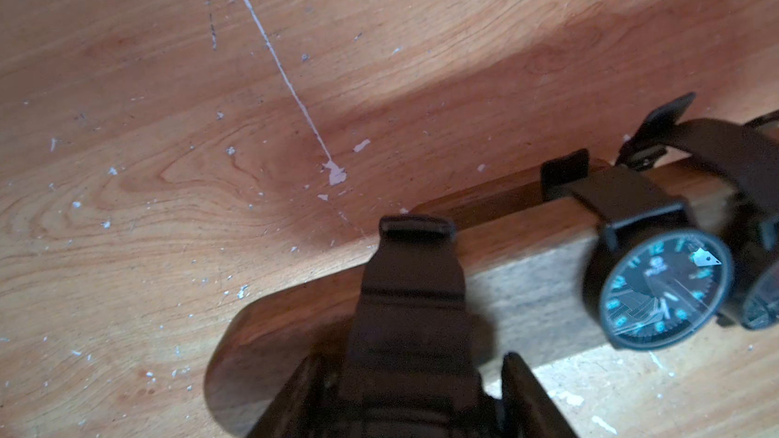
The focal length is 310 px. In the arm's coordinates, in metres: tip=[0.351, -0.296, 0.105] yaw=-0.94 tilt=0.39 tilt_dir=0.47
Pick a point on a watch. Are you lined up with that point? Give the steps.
Watch: pixel (661, 267)
Spot straight below the gripper: (410, 370)
Gap right in the image: about 0.074 m
Gap up in the image: about 0.030 m
Image right, in the arm's axes = (cos(yaw), sin(yaw)) = (cos(-0.94), sin(-0.94)) = (0.590, -0.808)
Image up, in the arm's axes = (-sin(yaw), cos(yaw)) = (0.808, 0.590)
Move = gap right * image right + gap up * image up = 0.074 * (0.590, -0.808) + 0.030 * (0.808, 0.590) = (0.068, -0.042) m
Goal = tip + move = (0.351, -0.296) + (0.068, -0.042) = (0.419, -0.338) m
Length of the move = sqrt(0.068^2 + (-0.042)^2) = 0.080 m
Lined up (within 0.02 m)? 0.080 >= 0.02, so no
